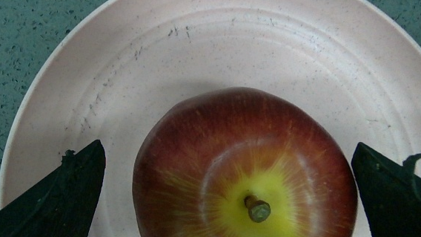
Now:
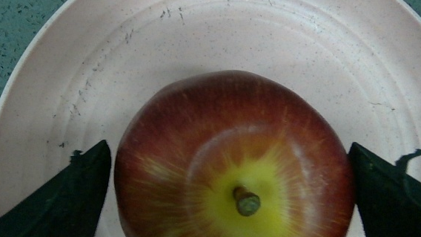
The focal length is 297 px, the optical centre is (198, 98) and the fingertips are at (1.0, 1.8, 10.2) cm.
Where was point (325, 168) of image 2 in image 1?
[328, 176]
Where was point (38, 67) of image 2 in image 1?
[52, 82]
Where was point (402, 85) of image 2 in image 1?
[398, 103]
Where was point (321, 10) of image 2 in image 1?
[320, 31]
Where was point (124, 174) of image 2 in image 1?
[143, 187]
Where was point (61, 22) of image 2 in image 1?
[76, 40]
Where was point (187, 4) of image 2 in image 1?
[193, 23]
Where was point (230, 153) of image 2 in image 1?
[242, 164]
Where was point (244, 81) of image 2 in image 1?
[251, 98]
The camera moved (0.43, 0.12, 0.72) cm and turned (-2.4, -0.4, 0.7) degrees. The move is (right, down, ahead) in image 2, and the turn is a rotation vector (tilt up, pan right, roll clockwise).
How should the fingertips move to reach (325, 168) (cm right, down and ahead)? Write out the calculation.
In image 1: (328, 176)
Lens distortion: small
Without the rotation = (328, 176) rotated by (2.4, 0.4, -0.7) degrees = (330, 161)
Parallax in y = 161 - 168 = -7 px, too small to triangulate
Depth ~ 8.2 cm
Right of the camera = (x - centre x) * depth / focal length = (325 - 198) * 8.2 / 297 = 3.5 cm
Down from the camera = (y - centre y) * depth / focal length = (168 - 98) * 8.2 / 297 = 1.9 cm
From the fingertips = (right, down, depth) - fingertips = (3.5, 1.9, 8.2) - (1.0, 1.8, 10.2) = (2.5, 0.1, -2.0) cm
Between the fingers? maybe
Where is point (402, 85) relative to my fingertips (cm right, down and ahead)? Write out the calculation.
In image 1: (398, 103)
Lens distortion: small
Without the rotation = (398, 103) rotated by (2.4, 0.4, -0.7) degrees = (401, 88)
Parallax in y = 88 - 85 = 3 px, too small to triangulate
Depth ~ 15.9 cm
Right of the camera ~ 11.1 cm
Down from the camera ~ -0.7 cm
From the fingertips = (right, down, depth) - fingertips = (11.1, -0.7, 15.9) - (1.0, 1.8, 10.2) = (10.1, -2.5, 5.7) cm
Between the fingers? no
